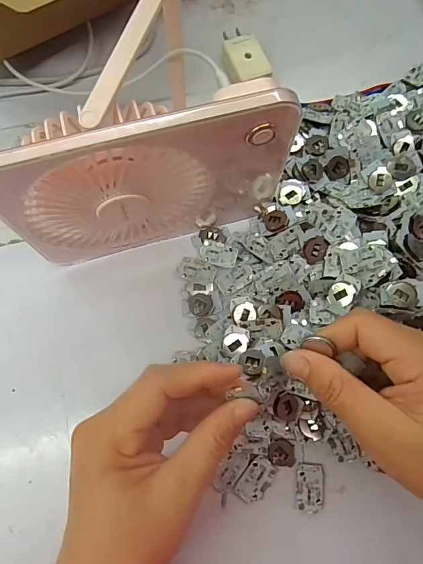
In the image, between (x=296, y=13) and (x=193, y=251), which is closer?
(x=193, y=251)

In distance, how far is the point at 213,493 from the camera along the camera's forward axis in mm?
270

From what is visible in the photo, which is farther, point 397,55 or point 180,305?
point 397,55

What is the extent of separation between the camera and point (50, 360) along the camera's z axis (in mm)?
294

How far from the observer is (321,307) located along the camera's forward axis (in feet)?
0.948

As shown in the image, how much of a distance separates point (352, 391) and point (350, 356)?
0.088 ft

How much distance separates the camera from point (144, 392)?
194mm

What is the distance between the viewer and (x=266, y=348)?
27.3 cm

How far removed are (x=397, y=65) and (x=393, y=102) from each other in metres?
0.055

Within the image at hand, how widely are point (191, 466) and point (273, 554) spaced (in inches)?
4.73

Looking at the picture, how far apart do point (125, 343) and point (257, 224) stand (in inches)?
5.52

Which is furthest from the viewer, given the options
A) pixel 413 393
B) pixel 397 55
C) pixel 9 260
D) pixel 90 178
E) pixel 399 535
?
pixel 397 55

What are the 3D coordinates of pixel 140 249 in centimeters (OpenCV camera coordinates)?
(-5.7, -2.6, 31.3)

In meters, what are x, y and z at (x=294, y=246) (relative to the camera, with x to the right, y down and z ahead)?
(0.064, -0.028, 0.300)

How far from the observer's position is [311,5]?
39.1 centimetres

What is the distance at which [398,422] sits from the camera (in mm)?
194

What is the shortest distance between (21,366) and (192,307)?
0.134 meters

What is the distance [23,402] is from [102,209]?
15.4 cm

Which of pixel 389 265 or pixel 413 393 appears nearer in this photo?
pixel 413 393

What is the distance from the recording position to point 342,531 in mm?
264

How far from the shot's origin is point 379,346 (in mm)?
201

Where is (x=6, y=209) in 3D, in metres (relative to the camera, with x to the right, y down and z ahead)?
(-0.112, -0.040, 0.214)

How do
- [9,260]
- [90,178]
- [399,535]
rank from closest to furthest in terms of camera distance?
[90,178], [399,535], [9,260]
